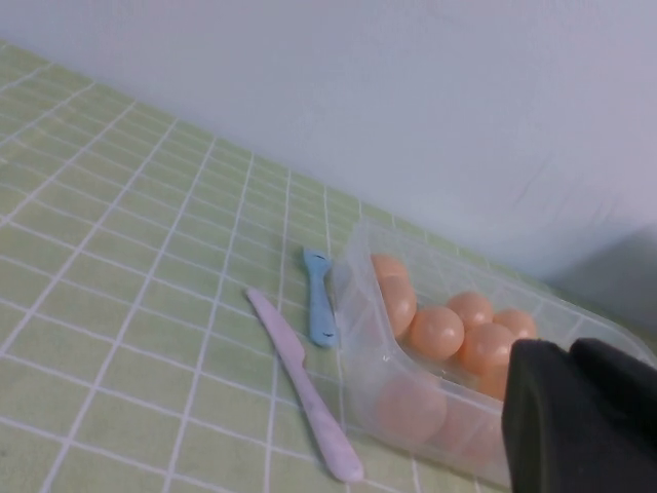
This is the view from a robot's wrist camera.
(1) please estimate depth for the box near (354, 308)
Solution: About 45.2 cm.
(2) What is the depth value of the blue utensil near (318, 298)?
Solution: It's 49.9 cm away.
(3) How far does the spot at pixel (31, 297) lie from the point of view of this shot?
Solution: About 35.6 cm from the camera.
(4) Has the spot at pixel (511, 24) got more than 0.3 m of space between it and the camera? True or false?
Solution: True
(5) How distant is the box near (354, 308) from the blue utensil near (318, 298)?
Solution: Around 5.4 cm.
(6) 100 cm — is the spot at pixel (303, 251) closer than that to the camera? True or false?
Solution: True
